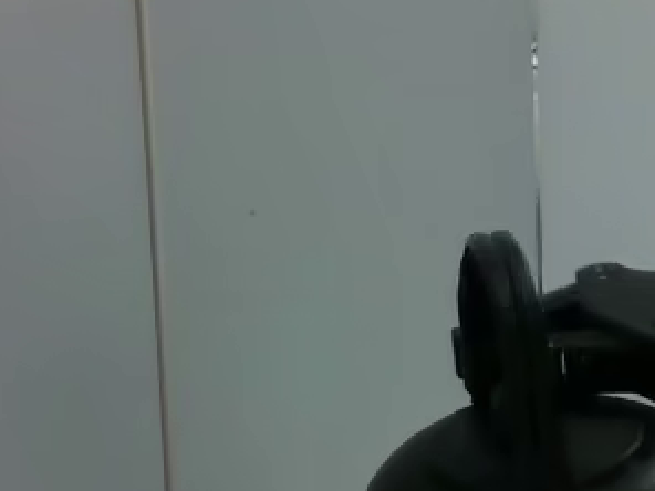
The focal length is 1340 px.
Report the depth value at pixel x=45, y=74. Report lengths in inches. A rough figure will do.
24 in
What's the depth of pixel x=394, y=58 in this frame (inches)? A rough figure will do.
33 in
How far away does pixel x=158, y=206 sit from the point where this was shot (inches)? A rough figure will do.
26 in
